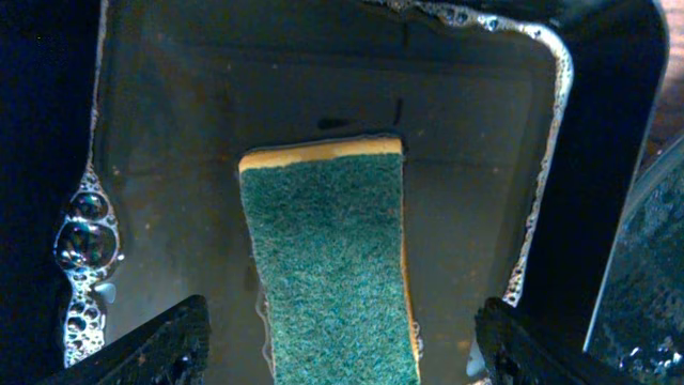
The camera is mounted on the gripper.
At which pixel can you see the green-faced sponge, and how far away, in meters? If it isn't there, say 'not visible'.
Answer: (x=326, y=257), 0.116 meters
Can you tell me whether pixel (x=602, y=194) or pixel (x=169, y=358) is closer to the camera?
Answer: Pixel (x=169, y=358).
